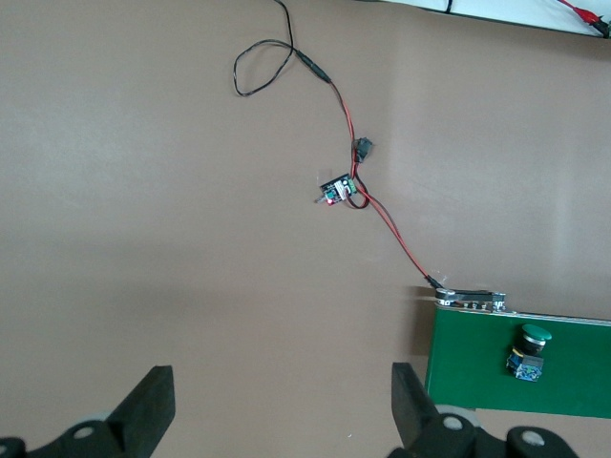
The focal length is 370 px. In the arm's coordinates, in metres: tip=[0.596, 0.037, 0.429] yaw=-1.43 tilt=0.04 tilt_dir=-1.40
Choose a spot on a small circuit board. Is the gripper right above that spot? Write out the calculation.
Small circuit board: pixel (340, 188)
Spot straight below the gripper: (291, 248)
Gap right in the picture: about 0.080 m
Gap up in the picture: about 0.095 m
Picture right, in the arm's axes = (cos(yaw), sin(yaw)) = (cos(-1.43), sin(-1.43)) = (0.140, -0.990)
Picture up, in the arm's axes = (-sin(yaw), cos(yaw)) = (0.990, 0.140)
Move = gap right * picture right + gap up * picture up = 0.080 * (0.140, -0.990) + 0.095 * (0.990, 0.140) = (0.105, -0.066) m
Target = tip + move = (0.596, 0.037) + (0.105, -0.066) = (0.701, -0.029) m
Distance to move = sqrt(0.105^2 + (-0.066)^2) = 0.124 m
Lined up (within 0.02 m)? 0.124 >= 0.02, so no
